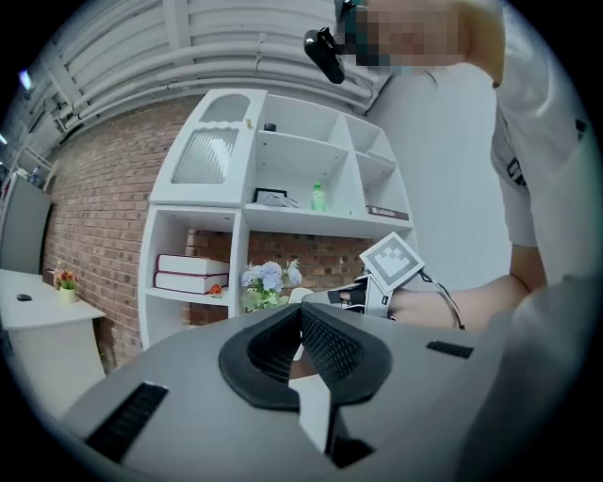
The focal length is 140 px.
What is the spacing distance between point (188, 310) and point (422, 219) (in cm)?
143.1

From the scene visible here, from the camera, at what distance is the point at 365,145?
2.672 ft

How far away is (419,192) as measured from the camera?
0.781 meters

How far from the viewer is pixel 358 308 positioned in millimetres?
173

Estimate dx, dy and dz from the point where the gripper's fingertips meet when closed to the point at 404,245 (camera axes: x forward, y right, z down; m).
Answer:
(0.057, 0.136, -0.039)

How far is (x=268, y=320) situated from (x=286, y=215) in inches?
14.79

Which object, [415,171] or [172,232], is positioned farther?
[415,171]

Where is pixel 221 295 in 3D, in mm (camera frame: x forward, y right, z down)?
(345, -211, 166)

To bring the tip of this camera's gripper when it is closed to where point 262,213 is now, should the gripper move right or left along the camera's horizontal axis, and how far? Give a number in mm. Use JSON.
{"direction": "left", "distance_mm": 119}

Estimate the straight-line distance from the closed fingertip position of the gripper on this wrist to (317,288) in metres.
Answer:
0.619

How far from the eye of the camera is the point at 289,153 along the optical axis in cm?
57.6

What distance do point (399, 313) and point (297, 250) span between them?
1.897ft

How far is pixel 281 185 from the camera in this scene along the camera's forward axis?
2.270ft

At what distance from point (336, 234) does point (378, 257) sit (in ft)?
1.666

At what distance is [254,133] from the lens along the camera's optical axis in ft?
1.420

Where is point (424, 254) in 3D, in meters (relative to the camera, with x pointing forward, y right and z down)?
(0.739, 0.812, 0.129)

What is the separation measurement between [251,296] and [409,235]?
68.1 centimetres

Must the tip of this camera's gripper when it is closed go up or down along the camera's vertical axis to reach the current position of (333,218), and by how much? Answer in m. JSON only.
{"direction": "up", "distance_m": 0.106}

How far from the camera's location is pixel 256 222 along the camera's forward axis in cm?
50.7

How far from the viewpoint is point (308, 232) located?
0.631 meters

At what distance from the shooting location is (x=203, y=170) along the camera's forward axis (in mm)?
366

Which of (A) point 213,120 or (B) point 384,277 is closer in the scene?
(B) point 384,277

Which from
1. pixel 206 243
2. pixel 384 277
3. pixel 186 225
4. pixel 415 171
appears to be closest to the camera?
pixel 384 277

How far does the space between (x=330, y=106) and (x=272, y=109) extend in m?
0.931

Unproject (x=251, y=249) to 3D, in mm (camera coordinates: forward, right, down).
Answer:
(656, -228, 68)

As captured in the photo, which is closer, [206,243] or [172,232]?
[172,232]

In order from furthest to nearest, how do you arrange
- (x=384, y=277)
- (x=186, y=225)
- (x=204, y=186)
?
(x=186, y=225), (x=204, y=186), (x=384, y=277)
